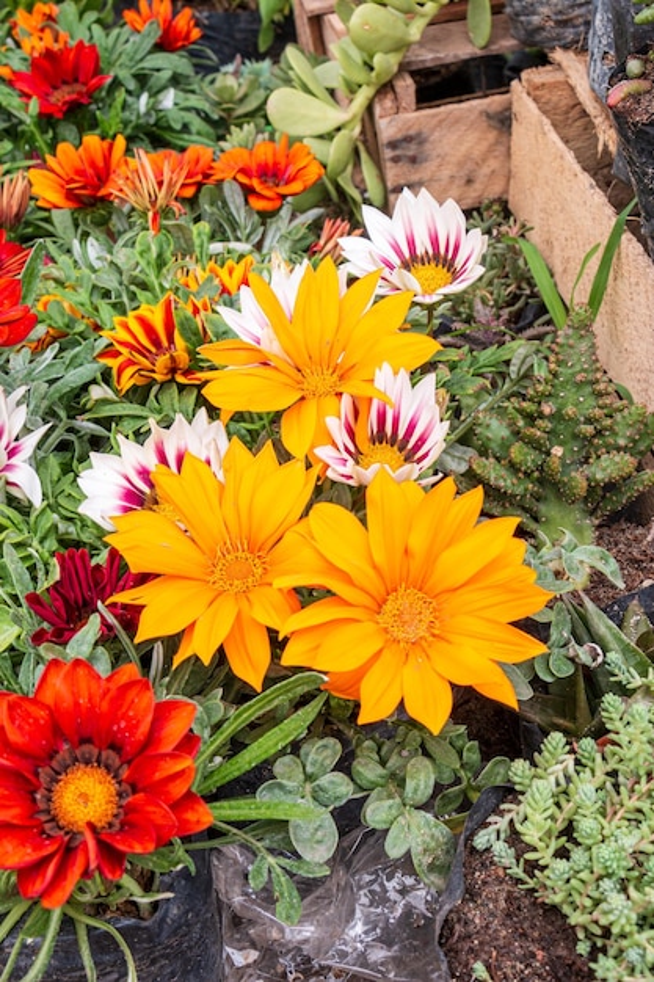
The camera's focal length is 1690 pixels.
The yellow gazania flower at <410, 600> width?
Options: 2.8 centimetres | 8.8 centimetres | 1.6 centimetres | 5.0 centimetres
8.8 centimetres
How wide does the hand have to open to take the red gazania flower at <83, 596>?
Options: 4.5 centimetres | 1.8 centimetres | 2.8 centimetres
4.5 centimetres
The wooden crate at <443, 145> or the green leaf at <262, 745>: which one is farther away from the camera?
Options: the wooden crate | the green leaf
the wooden crate
